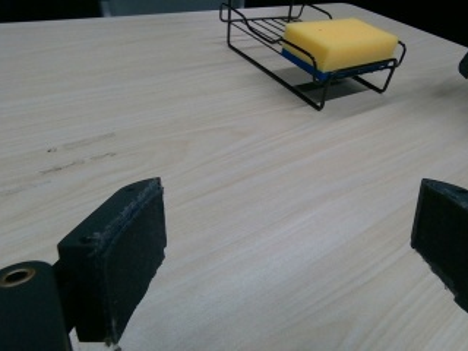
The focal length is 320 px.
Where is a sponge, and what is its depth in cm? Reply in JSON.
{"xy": [347, 43], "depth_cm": 31.6}
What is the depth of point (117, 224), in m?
0.07
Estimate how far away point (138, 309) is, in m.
0.17
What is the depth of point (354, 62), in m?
0.33
